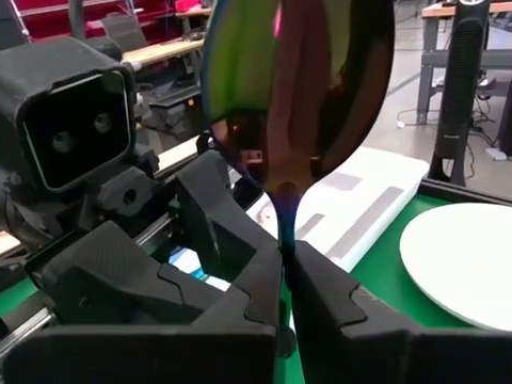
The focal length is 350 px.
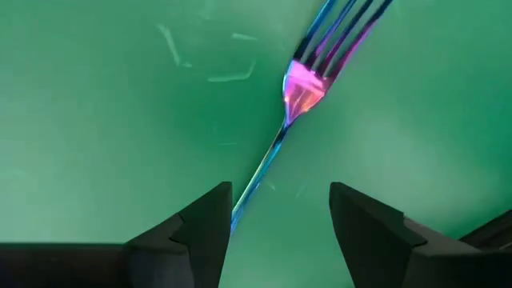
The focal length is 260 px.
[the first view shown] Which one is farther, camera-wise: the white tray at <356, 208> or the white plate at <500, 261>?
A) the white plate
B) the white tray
B
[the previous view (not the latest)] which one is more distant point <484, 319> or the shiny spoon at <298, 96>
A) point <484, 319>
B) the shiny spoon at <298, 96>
A
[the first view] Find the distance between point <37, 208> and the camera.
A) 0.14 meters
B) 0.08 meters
A
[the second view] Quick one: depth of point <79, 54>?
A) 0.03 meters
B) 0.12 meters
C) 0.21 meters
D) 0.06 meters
B
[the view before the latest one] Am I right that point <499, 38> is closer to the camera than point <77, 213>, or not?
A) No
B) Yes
A
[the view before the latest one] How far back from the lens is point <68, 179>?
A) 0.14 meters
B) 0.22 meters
A
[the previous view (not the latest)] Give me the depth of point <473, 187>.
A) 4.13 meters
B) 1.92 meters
B
